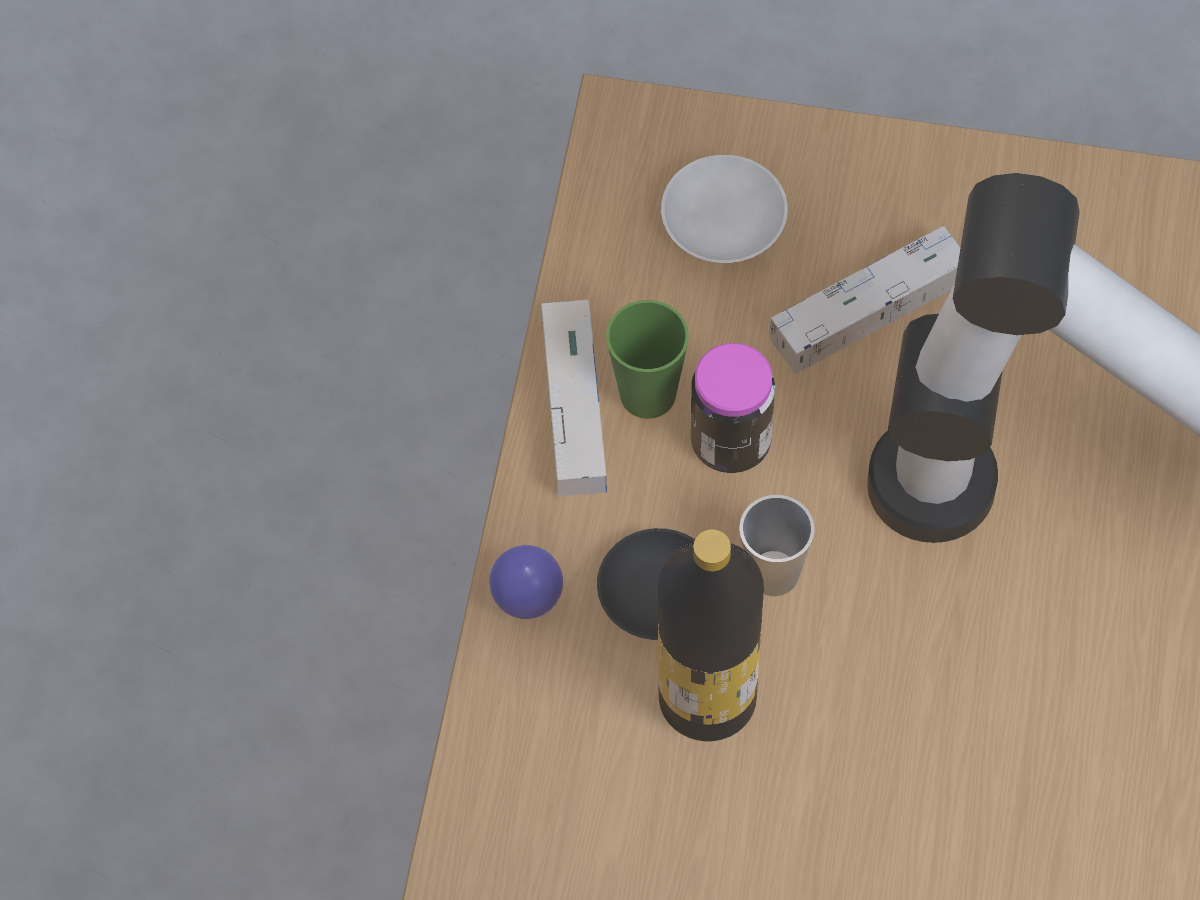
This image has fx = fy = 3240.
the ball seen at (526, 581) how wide 0.2 feet
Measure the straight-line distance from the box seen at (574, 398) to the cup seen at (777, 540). 0.8 feet
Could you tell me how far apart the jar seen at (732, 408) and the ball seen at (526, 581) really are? 0.8 feet
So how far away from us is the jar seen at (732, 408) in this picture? 9.5 feet
